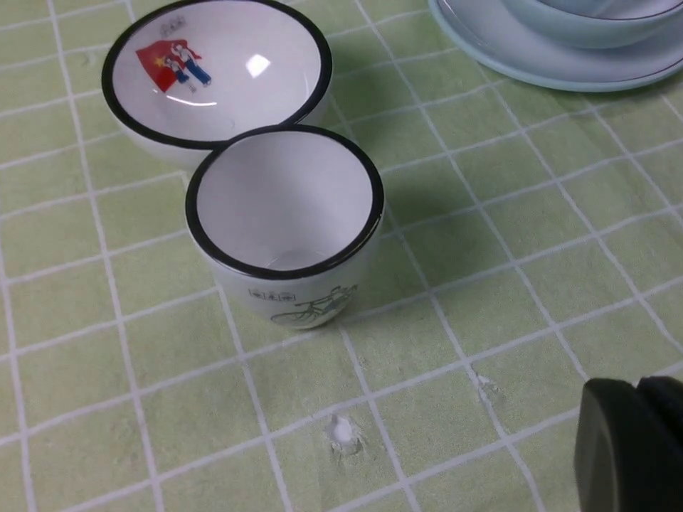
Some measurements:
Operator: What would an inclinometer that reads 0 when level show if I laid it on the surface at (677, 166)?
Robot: about 0°
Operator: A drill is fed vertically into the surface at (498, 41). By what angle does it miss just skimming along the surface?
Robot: about 79°
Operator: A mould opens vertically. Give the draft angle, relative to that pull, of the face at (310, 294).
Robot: about 4°
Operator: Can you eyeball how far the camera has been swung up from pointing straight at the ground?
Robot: about 32°
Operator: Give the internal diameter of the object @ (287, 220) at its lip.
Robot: about 6.8 cm
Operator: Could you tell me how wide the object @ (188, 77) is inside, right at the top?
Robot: about 10.3 cm
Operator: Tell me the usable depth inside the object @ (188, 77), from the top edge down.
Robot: about 4.1 cm
